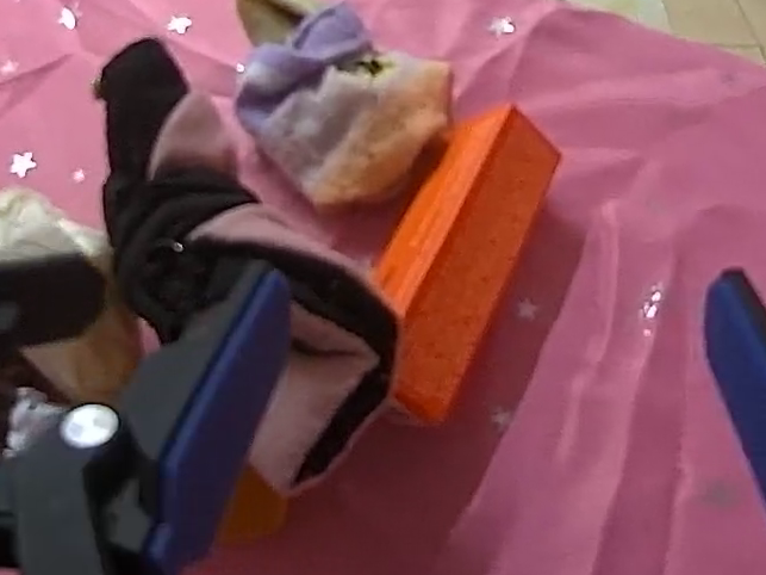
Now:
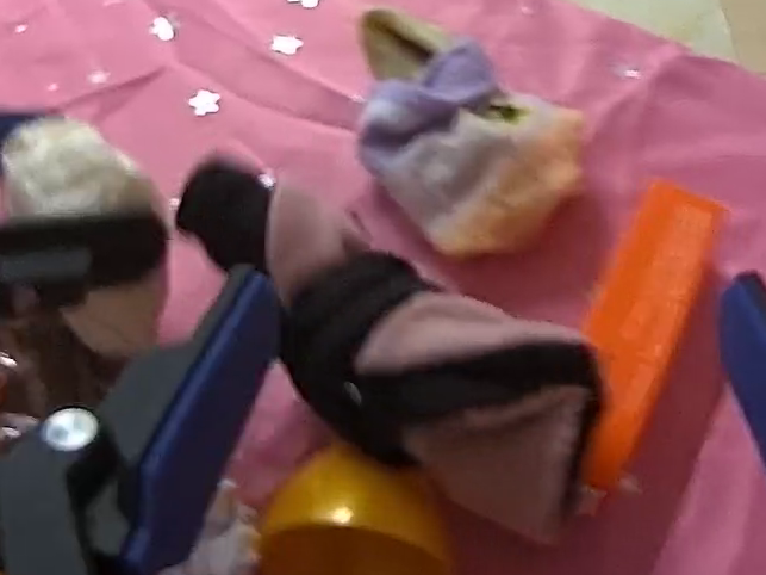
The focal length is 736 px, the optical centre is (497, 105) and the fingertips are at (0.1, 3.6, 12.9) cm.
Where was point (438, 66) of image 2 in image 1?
[307, 27]
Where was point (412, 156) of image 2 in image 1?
[282, 114]
